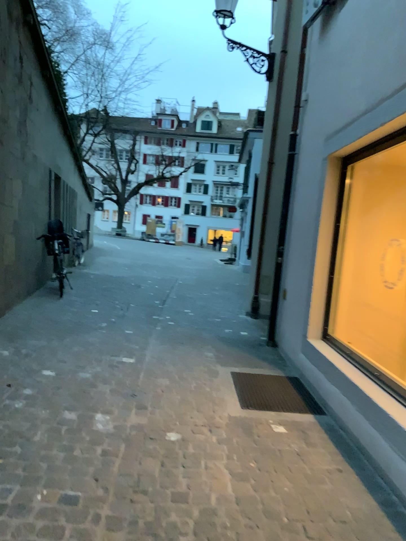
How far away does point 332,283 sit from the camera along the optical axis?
416 cm

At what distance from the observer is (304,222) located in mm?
4488

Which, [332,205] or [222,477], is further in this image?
[332,205]

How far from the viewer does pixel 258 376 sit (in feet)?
13.5

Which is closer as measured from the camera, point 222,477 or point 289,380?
point 222,477

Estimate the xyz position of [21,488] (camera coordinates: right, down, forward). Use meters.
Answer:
(-0.83, 1.03, 2.07)

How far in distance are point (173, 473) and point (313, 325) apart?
7.48 feet

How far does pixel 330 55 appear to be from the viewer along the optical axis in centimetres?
408

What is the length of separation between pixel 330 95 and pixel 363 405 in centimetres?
266

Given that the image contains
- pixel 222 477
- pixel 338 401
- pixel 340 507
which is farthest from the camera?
pixel 338 401

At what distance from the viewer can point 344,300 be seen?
13.6 feet

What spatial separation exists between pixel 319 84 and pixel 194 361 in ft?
9.64

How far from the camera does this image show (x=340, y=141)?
11.7ft

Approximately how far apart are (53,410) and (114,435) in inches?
20.3

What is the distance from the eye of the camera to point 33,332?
183 inches

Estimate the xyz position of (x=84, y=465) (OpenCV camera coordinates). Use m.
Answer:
(-0.60, 1.03, 2.32)

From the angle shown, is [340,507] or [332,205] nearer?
[340,507]

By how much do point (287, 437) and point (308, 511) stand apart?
780mm

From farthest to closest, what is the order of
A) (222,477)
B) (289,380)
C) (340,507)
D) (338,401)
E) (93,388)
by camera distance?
1. (289,380)
2. (93,388)
3. (338,401)
4. (222,477)
5. (340,507)

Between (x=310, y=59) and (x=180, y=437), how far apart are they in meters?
3.91

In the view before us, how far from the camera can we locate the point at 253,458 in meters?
2.56

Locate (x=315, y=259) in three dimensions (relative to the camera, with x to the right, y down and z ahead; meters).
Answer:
(1.04, -0.04, 4.16)

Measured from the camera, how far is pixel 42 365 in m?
3.72
